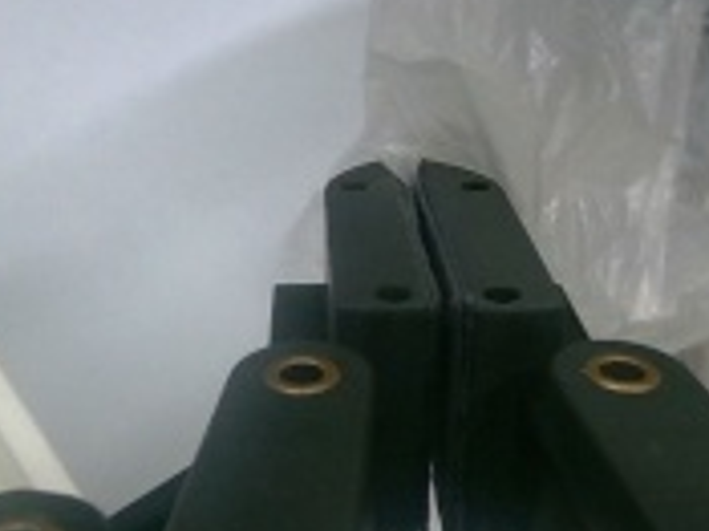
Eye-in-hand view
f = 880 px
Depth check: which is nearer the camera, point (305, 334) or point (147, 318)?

Point (305, 334)

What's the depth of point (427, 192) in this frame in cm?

11cm

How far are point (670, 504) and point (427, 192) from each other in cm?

6cm

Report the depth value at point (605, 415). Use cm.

7cm

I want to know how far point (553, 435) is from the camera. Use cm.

7cm

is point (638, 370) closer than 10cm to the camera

Yes

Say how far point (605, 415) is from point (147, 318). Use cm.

17cm

